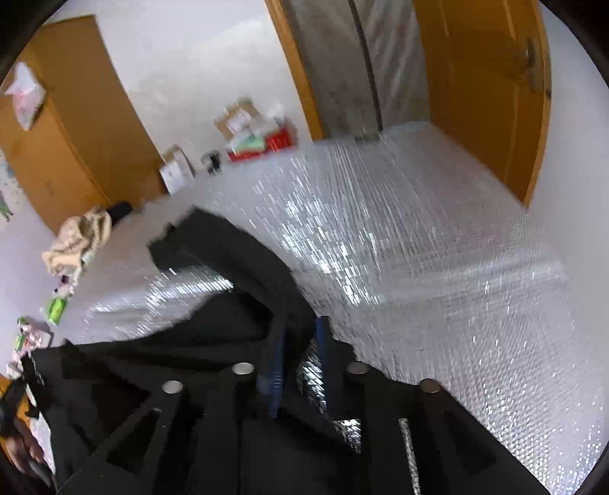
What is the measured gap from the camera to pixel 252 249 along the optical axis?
257mm

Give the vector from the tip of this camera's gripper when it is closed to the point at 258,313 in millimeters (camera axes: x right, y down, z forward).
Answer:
(-43, 12, 84)

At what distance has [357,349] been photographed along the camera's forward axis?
6.80 inches

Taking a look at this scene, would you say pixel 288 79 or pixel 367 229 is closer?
pixel 367 229

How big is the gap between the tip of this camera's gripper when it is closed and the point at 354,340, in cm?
6.9

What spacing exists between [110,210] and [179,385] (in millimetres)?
1011

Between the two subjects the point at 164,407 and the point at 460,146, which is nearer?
the point at 164,407

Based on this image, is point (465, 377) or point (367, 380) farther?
point (465, 377)

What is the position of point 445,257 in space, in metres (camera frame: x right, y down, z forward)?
(0.139, -0.004, 0.199)

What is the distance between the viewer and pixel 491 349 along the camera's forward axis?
13.4 centimetres

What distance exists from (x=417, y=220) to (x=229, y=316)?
224 mm

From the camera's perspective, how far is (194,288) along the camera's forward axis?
26.4 cm

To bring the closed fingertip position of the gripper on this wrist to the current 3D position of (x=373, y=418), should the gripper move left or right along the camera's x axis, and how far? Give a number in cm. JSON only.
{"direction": "right", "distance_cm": 1.9}

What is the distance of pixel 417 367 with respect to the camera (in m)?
0.149

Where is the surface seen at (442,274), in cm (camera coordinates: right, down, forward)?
(12.8, 1.2, 18.9)

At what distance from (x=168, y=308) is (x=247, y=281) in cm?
12.8

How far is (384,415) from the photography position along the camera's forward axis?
0.180ft

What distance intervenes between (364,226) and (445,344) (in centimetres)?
15.2

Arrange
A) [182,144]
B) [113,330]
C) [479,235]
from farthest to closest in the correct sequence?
[182,144]
[113,330]
[479,235]

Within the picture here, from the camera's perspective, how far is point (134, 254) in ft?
1.227

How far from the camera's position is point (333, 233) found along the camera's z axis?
26.1 centimetres

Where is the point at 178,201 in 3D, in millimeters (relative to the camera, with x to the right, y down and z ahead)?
(-273, -130, 453)

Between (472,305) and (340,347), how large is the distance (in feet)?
0.480

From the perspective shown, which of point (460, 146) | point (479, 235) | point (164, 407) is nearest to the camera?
point (164, 407)

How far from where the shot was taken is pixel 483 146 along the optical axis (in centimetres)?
70.5

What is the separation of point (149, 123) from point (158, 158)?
250 mm

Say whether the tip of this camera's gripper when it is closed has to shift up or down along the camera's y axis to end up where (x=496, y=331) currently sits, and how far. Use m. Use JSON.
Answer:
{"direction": "down", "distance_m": 0.022}
